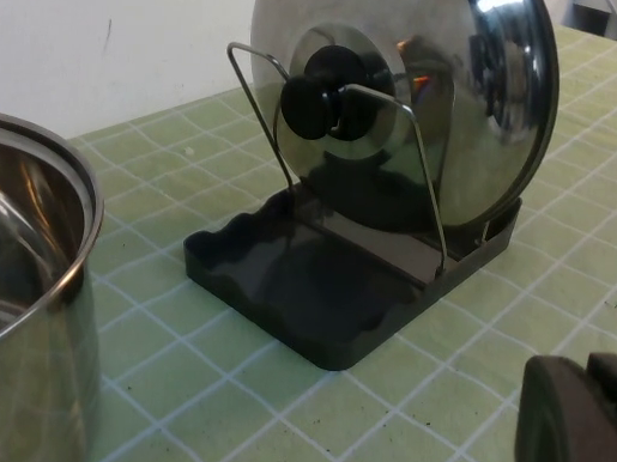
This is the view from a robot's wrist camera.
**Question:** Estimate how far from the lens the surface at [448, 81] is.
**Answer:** Roughly 39.2 cm.

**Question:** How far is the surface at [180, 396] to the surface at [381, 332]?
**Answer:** Roughly 12.8 cm.

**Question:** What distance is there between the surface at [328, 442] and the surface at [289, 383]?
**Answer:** Roughly 4.7 cm.

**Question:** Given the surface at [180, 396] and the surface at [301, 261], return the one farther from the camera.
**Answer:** The surface at [301, 261].

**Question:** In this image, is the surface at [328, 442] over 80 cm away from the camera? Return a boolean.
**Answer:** False

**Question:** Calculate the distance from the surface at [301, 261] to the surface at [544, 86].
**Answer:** Roughly 20.7 cm.

